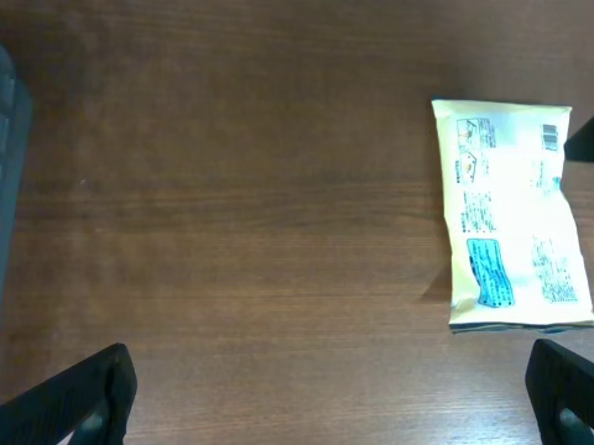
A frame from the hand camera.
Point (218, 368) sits 34.6 centimetres from the camera.
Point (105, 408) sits 8.8 centimetres from the camera.
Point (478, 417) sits 34.7 centimetres from the camera.
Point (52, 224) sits 35.8 centimetres from the camera.
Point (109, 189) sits 36.5 centimetres from the camera.
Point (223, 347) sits 34.8 centimetres from the camera.
